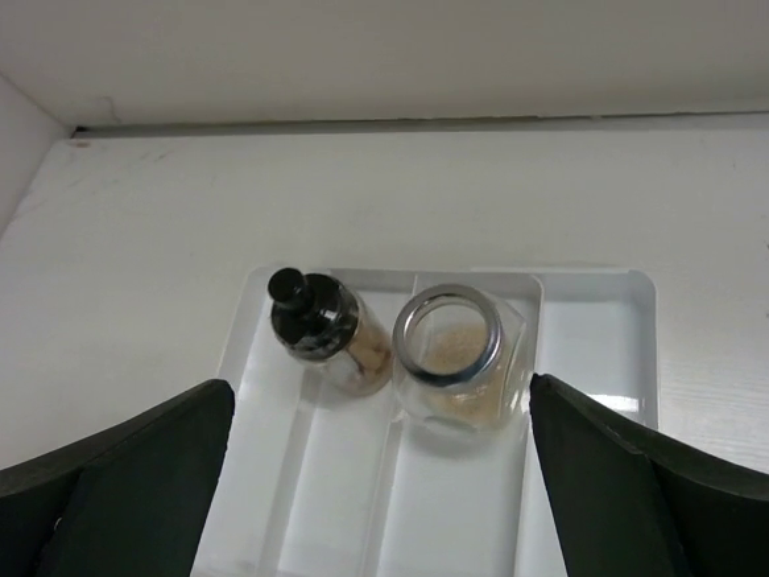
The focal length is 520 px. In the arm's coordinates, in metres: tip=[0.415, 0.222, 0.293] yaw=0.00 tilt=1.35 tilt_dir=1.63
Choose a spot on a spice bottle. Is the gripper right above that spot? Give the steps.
Spice bottle: at (323, 324)
Going straight down, the gripper lands at: (490, 505)
Error right in the picture: about -0.085 m
Error up in the picture: about 0.102 m
Picture right, in the arm's axes = (cos(yaw), sin(yaw)) = (cos(0.00), sin(0.00)) = (1.000, 0.000)
Picture up, in the arm's axes = (-sin(yaw), cos(yaw)) = (0.000, 1.000)
Move = error right * picture right + error up * picture up = -0.085 * (1.000, 0.000) + 0.102 * (0.000, 1.000) = (-0.085, 0.102) m
New position = tip + move = (0.415, 0.222) + (-0.085, 0.102) = (0.330, 0.324) m
Length of the move = sqrt((-0.085)^2 + 0.102^2) = 0.133 m
Lined up (within 0.02 m)? 0.133 >= 0.02, so no
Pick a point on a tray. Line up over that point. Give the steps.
Tray: at (356, 520)
Going straight down, the gripper lands at: (490, 505)
Error right in the picture: about -0.102 m
Error up in the picture: about -0.007 m
Picture right, in the arm's axes = (cos(yaw), sin(yaw)) = (cos(0.00), sin(0.00)) = (1.000, 0.000)
Picture up, in the arm's axes = (-sin(yaw), cos(yaw)) = (0.000, 1.000)
Move = error right * picture right + error up * picture up = -0.102 * (1.000, 0.000) + (-0.007) * (0.000, 1.000) = (-0.102, -0.007) m
New position = tip + move = (0.415, 0.222) + (-0.102, -0.007) = (0.313, 0.215) m
Length of the move = sqrt((-0.102)^2 + (-0.007)^2) = 0.102 m
Lined up to begin with (within 0.02 m)? 0.102 >= 0.02, so no
